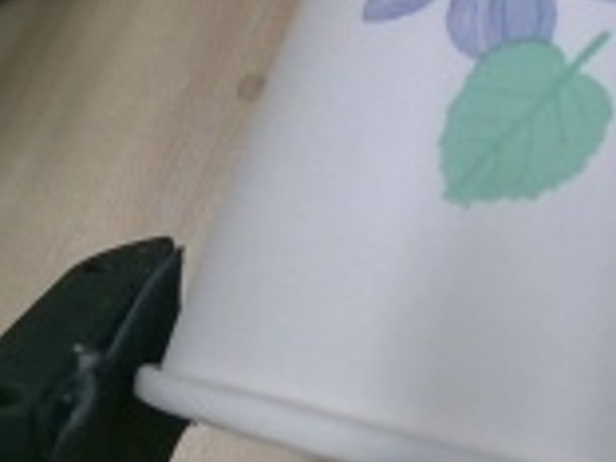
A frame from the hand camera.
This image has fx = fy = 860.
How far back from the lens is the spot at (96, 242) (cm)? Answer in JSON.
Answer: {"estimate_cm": 16.3}
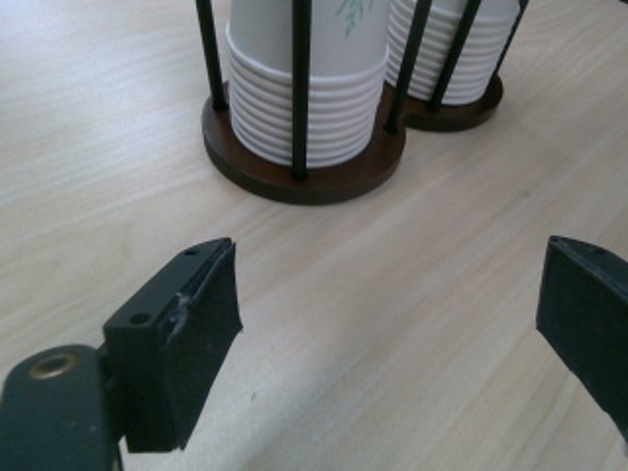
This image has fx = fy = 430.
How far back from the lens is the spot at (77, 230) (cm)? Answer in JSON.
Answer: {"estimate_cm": 18.4}
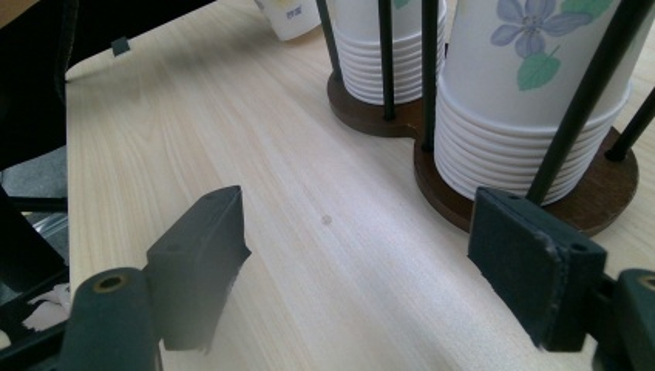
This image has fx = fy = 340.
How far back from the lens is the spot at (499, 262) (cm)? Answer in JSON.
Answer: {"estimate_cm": 8.6}
